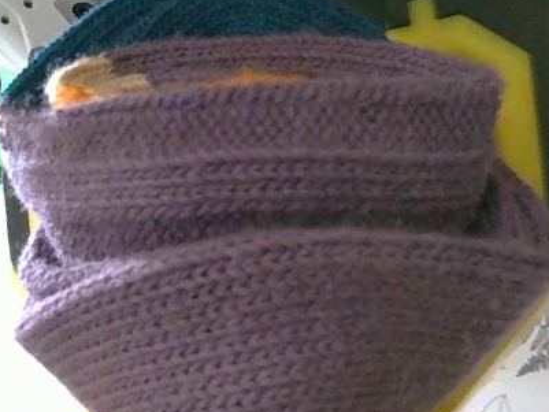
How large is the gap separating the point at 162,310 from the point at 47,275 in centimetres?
1.6

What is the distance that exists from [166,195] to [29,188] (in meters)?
0.018

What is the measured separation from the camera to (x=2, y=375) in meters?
0.459

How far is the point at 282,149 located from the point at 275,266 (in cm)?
1.2

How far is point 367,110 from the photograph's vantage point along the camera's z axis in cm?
5.8

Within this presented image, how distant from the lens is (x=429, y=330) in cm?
5.8

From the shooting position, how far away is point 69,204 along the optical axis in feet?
0.193

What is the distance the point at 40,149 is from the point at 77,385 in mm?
27

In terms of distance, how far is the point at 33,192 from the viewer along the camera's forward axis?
0.060 meters

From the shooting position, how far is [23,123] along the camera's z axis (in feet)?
0.201

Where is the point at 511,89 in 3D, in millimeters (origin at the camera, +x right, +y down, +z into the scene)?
(36, -18, 83)

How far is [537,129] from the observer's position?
0.271ft

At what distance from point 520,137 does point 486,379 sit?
218 millimetres

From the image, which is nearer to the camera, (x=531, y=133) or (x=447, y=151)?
(x=447, y=151)

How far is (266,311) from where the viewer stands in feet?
0.172

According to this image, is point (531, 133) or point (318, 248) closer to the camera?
point (318, 248)

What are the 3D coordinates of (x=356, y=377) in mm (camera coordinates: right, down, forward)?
(8, 17, 55)

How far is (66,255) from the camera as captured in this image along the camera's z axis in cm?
6.0

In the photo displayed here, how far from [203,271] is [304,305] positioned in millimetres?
11

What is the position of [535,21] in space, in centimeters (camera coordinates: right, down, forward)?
(3.9, -2.8, 8.3)
